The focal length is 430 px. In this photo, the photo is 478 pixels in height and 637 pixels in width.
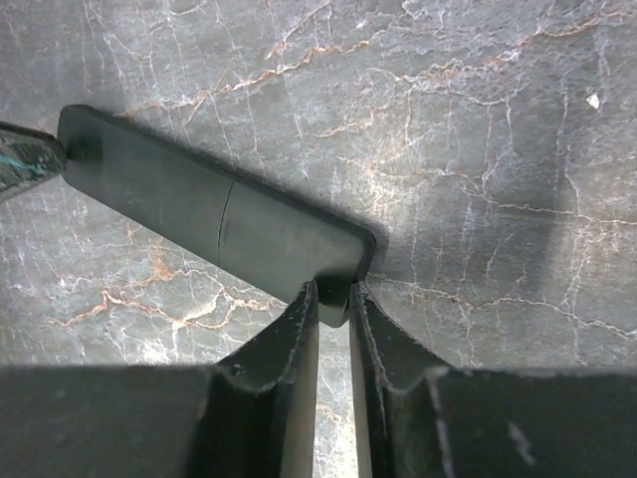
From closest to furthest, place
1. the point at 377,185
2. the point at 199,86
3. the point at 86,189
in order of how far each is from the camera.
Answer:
the point at 377,185 < the point at 199,86 < the point at 86,189

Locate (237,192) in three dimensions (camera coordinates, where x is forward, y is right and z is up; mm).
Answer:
(162, -30, 17)

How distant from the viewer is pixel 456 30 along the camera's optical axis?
4.89 inches

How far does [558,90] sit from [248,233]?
0.111 meters

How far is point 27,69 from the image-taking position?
0.703 feet

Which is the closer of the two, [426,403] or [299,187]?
[426,403]

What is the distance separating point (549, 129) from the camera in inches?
4.68

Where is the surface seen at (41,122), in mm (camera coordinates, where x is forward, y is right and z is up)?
(219, -137, 58)

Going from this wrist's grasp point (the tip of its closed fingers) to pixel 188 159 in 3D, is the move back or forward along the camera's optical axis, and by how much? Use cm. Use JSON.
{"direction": "forward", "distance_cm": 2.1}

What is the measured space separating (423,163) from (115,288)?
16.8 cm

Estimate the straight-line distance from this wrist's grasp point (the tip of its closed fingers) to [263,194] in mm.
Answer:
43

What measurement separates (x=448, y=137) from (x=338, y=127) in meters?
0.038

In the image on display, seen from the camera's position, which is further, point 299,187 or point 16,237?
point 16,237

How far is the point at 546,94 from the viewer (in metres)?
0.117

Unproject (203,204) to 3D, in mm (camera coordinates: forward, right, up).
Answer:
(169, -44, 13)

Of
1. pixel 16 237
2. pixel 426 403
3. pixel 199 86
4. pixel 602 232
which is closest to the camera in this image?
pixel 426 403

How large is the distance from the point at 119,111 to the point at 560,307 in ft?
0.624

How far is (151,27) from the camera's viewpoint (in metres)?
0.174

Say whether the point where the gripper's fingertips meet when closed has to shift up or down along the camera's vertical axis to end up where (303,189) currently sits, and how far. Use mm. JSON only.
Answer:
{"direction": "up", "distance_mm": 35}

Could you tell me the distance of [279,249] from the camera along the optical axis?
0.158 metres

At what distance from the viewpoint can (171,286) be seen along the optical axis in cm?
20.3

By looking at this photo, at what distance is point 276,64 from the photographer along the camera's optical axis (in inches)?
6.04

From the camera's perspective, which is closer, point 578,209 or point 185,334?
point 578,209

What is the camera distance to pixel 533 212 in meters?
0.126

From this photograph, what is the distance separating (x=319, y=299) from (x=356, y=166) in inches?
1.91

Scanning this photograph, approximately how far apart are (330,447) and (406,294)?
0.263ft

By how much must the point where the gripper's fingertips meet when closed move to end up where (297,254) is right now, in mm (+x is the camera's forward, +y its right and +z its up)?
(6, -13, 12)
